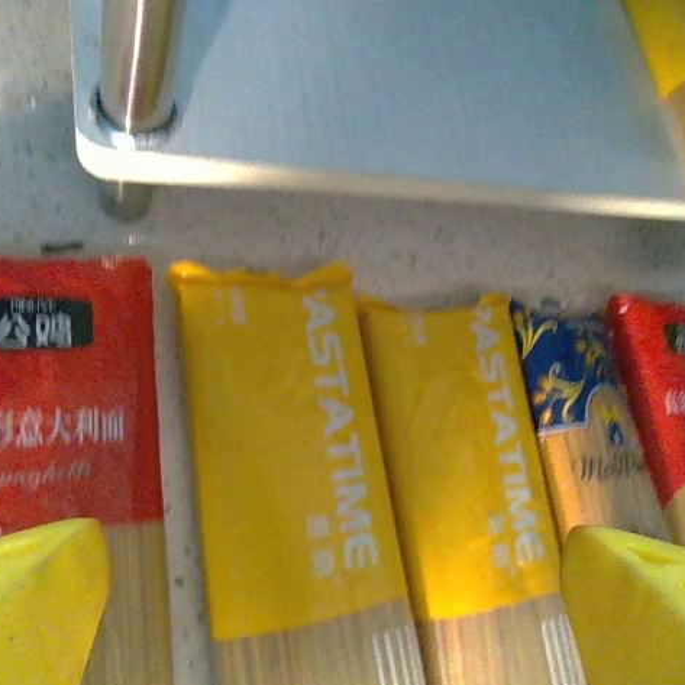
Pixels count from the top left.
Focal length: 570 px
A hand sweeping in sideways from the right side of the frame would come level with which one first, the yellow spaghetti pack at 312,616 or the long narrow spaghetti pack at 31,420? The yellow spaghetti pack.
A curtain is raised over the photo from its bottom edge. Which of the long narrow spaghetti pack at 31,420 or the yellow spaghetti pack at 312,616 gets covered first? The yellow spaghetti pack.
Which direction, left or right, would a camera pan that heads away from the long narrow spaghetti pack at 31,420? Right.
